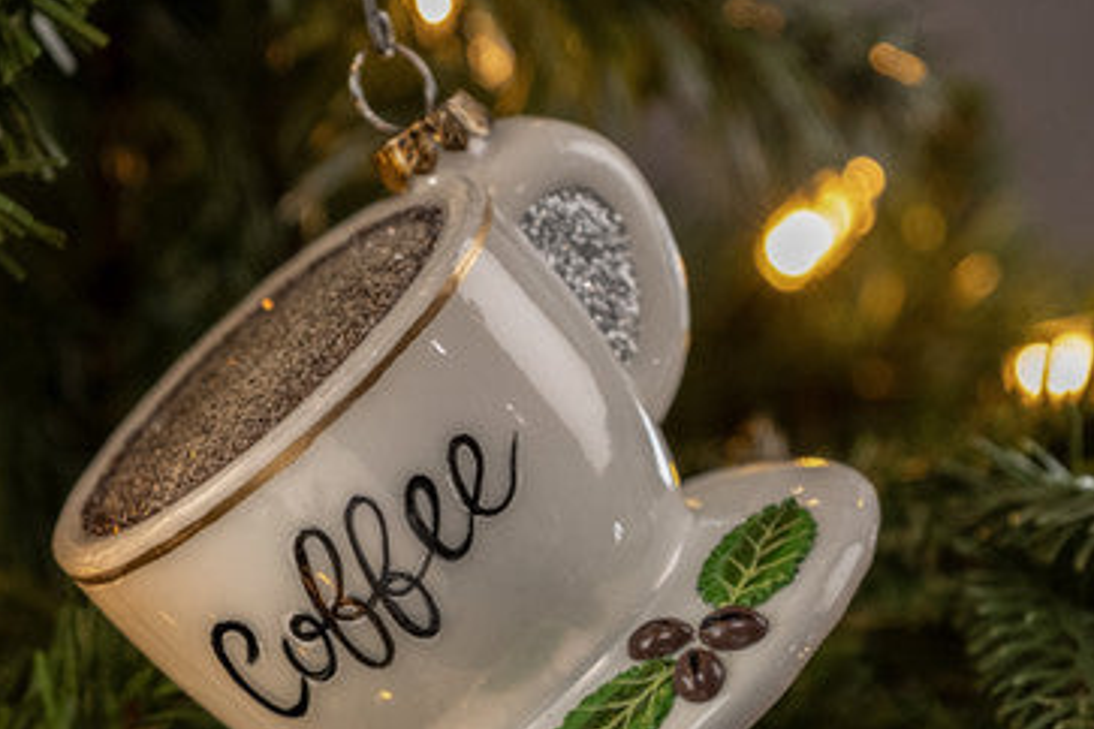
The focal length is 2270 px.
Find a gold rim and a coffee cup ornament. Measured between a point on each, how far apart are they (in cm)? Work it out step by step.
Gold rim: pixel (317, 423), depth ≈ 22.5 cm
Coffee cup ornament: pixel (465, 537), depth ≈ 23.0 cm
Gap across the image ≈ 1.9 cm
Depth gap = 23.0 - 22.5 = 0.5 cm
Distance = √(gap across the image² + depth gap²) = √(1.9² + 0.5²) = 2.0 cm
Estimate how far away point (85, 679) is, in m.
0.26
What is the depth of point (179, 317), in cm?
33.1
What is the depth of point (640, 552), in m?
0.24
